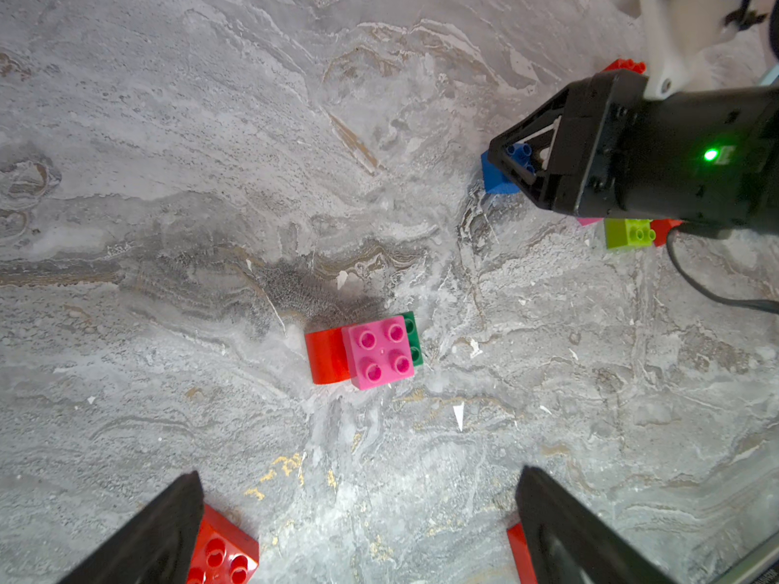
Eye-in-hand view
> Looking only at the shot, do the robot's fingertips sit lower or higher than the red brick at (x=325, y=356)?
In the shot, the robot's fingertips appear lower than the red brick at (x=325, y=356).
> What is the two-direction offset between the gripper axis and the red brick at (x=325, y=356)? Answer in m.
Go 0.021m left and 0.034m down.
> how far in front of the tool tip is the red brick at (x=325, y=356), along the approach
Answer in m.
The red brick at (x=325, y=356): 0.104m.
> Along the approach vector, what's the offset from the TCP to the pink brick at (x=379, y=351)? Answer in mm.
Close to 81mm.
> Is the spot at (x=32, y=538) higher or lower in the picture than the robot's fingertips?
The spot at (x=32, y=538) is lower in the picture.
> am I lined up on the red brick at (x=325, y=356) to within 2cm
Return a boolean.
False
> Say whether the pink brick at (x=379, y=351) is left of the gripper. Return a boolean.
False
